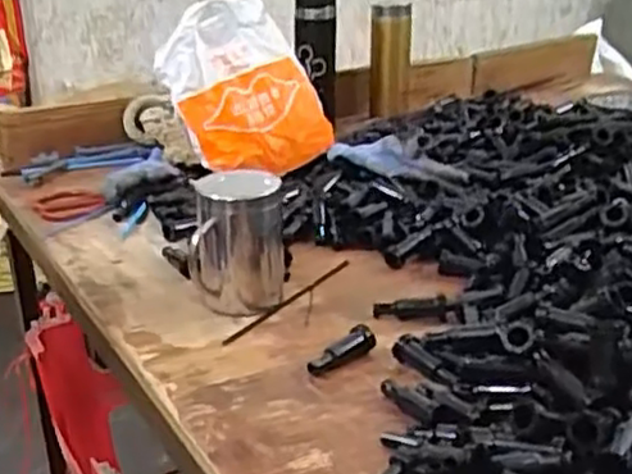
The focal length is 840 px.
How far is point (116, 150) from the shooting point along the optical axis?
3.868 ft

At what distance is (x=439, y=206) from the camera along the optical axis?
37.38 inches

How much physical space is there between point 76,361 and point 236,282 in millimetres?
486

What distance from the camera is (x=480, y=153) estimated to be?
1107 mm

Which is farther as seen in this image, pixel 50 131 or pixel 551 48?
pixel 551 48

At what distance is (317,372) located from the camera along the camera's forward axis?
2.217 ft

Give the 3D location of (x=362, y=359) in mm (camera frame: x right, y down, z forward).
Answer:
(37, 103, 698)

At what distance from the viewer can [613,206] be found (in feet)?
2.719

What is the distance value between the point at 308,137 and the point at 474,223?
305mm

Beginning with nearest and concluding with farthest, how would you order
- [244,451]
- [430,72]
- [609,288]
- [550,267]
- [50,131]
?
[244,451] → [609,288] → [550,267] → [50,131] → [430,72]

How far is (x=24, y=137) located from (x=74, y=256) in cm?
35.8

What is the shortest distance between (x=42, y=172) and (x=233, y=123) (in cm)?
29.9

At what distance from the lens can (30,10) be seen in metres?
2.451

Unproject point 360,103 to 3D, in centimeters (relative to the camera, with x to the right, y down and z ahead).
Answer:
(6.9, -21.5, 139.8)

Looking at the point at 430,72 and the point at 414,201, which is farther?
the point at 430,72

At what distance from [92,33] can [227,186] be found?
192.2cm

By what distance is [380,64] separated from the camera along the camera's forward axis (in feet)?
4.218

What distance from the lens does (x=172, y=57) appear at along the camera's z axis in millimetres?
1021

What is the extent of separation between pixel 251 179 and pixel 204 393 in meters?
0.222

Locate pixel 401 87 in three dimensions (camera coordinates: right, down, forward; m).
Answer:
(0.126, -0.224, 1.313)

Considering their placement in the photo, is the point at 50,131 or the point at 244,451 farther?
the point at 50,131

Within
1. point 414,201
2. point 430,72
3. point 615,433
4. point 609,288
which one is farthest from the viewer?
point 430,72

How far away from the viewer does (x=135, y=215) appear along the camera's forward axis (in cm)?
99.7
